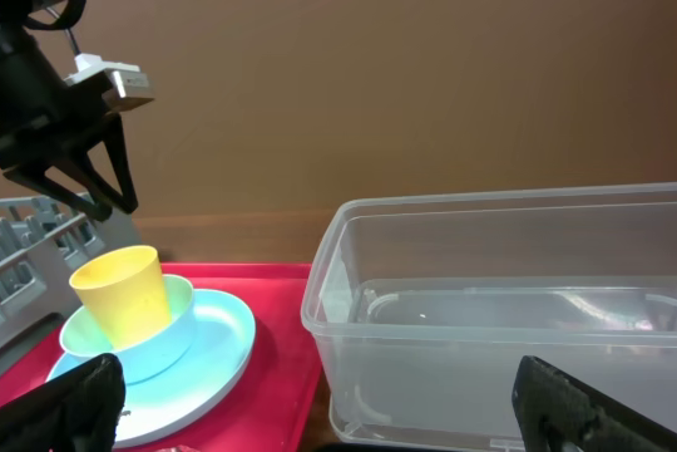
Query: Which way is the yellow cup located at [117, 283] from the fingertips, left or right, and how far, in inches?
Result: The lateral shift required before the jaws line up with the yellow cup located at [117, 283] is 6.5 in left.
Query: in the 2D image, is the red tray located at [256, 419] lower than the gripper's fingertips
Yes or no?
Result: Yes.
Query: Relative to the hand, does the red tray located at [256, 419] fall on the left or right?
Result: With respect to the fingers, the red tray located at [256, 419] is located on the left.
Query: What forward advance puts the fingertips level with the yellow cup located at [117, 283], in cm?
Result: Depth-wise, along the approach, the yellow cup located at [117, 283] lies in front of the fingers by 20.9 cm.
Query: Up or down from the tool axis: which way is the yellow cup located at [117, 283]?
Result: In the tool frame, the vertical direction toward the yellow cup located at [117, 283] is down.
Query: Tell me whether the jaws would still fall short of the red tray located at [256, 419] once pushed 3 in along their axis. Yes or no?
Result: yes
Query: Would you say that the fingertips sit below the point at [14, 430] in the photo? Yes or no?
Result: No.
